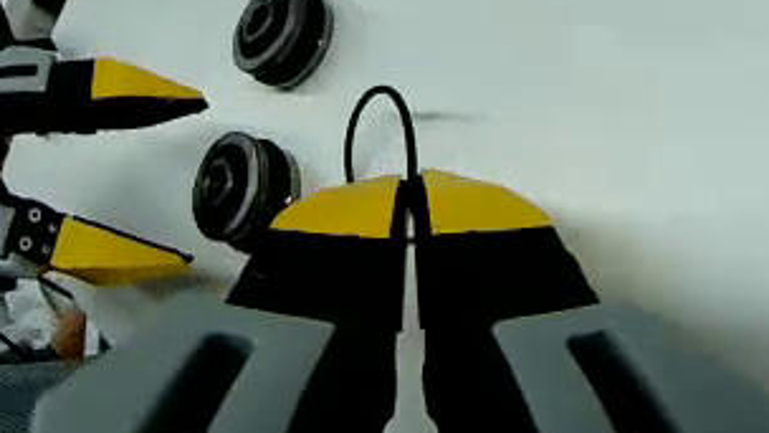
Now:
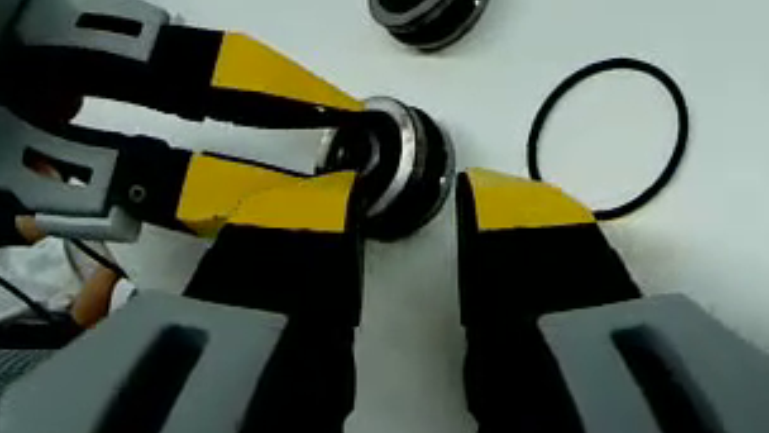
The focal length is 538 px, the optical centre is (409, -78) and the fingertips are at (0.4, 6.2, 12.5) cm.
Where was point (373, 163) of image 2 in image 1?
[226, 190]
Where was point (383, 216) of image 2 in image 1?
[239, 233]
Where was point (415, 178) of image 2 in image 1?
[258, 203]
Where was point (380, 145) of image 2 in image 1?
[233, 174]
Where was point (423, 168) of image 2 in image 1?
[266, 193]
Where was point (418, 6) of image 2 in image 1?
[266, 51]
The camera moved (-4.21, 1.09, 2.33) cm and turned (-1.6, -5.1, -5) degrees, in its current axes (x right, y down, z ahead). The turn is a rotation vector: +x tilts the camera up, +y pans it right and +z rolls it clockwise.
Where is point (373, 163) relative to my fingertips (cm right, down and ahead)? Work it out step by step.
In image 1: (226, 190)
Lens distortion: too large to triangulate
Estimated depth: about 13.9 cm
Right of the camera: about -1.0 cm
Down from the camera: about 6.7 cm
From the fingertips = (right, down, depth) - fingertips = (-1.0, 6.7, 13.9) - (0.4, 6.2, 12.5) = (-1.4, 0.5, 1.4) cm
Between the fingers? maybe
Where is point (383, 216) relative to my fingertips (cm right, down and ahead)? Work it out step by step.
In image 1: (239, 233)
Lens distortion: too large to triangulate
Estimated depth: about 13.1 cm
Right of the camera: about -0.7 cm
Down from the camera: about 8.0 cm
From the fingertips = (right, down, depth) - fingertips = (-0.7, 8.0, 13.1) - (0.4, 6.2, 12.5) = (-1.1, 1.8, 0.6) cm
Between the fingers? no
